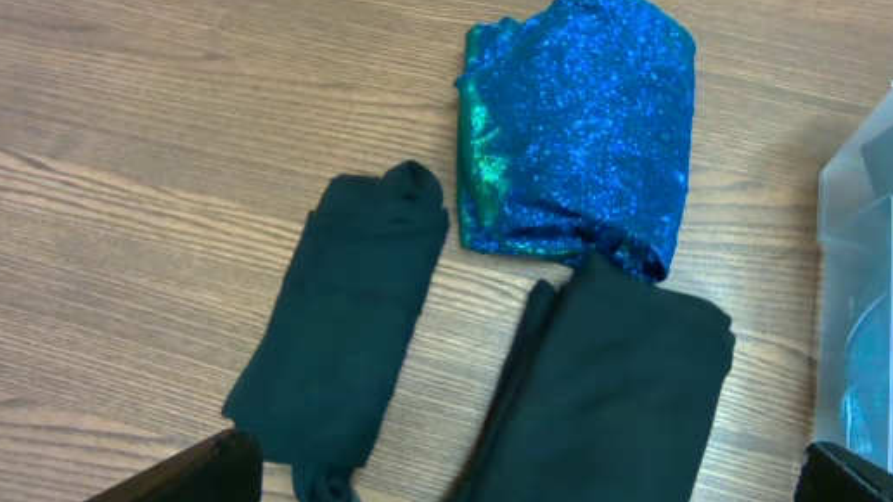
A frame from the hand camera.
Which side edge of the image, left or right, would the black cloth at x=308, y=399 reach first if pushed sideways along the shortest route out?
left
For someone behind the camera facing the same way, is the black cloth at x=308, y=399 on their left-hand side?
yes
